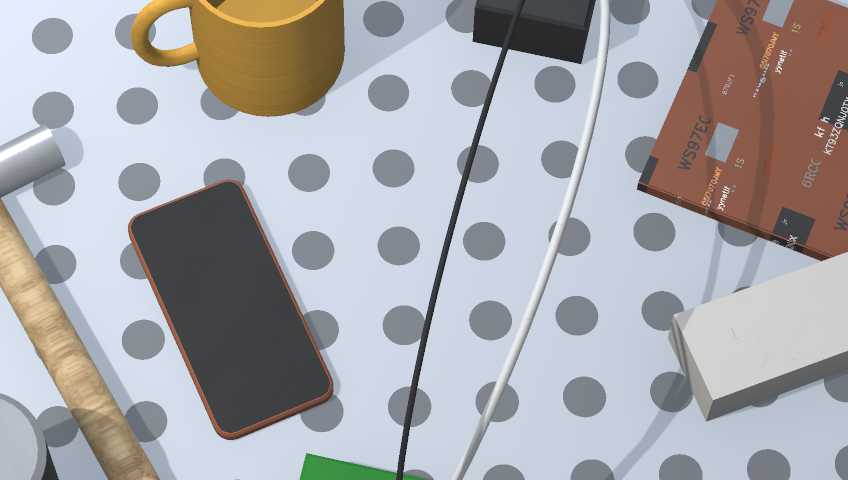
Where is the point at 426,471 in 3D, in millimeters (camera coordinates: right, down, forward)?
(1, 130, 1515)

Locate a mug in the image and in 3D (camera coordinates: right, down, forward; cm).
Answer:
(255, 51), at (-9.5, -10.6, 152.6)

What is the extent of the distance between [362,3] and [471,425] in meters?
0.277

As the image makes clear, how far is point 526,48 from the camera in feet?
5.295

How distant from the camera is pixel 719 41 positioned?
1.614 metres

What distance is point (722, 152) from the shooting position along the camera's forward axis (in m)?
1.585

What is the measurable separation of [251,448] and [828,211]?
36.1 cm

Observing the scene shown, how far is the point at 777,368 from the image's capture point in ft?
4.937

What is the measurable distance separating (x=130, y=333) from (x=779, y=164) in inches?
15.34

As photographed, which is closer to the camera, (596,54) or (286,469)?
(286,469)

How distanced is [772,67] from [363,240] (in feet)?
0.872

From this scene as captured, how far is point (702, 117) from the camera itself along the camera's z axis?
1594 mm

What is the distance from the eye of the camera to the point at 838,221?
1.568 metres

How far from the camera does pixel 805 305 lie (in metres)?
1.520

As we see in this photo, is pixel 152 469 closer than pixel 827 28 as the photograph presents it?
Yes

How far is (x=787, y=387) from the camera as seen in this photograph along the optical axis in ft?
5.017

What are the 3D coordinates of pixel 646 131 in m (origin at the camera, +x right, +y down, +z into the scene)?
(0.132, -0.064, 1.602)
